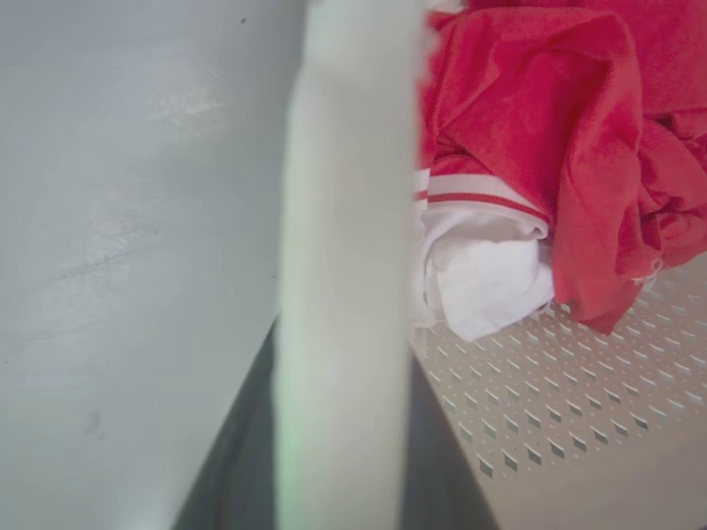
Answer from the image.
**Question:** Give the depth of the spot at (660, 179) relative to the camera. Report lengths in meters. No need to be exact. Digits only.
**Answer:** 0.17

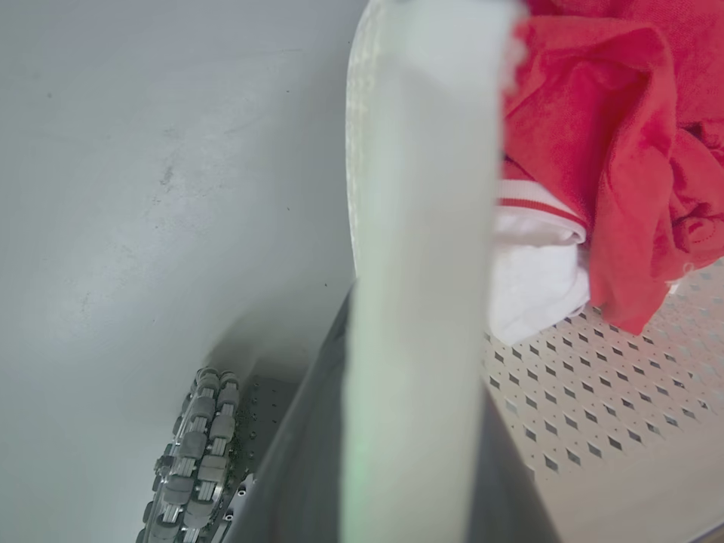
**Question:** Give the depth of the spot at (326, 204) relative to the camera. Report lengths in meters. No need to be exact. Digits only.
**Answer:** 0.42

